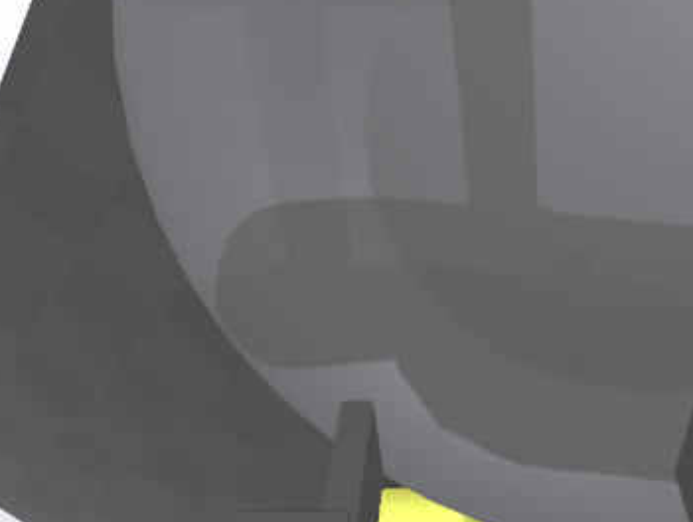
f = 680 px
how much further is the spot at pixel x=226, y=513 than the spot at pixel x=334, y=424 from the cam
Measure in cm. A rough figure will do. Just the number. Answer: 10
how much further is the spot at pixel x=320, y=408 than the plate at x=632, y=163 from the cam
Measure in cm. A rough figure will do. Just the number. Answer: 5
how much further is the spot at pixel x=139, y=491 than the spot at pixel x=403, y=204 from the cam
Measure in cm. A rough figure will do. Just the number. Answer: 14
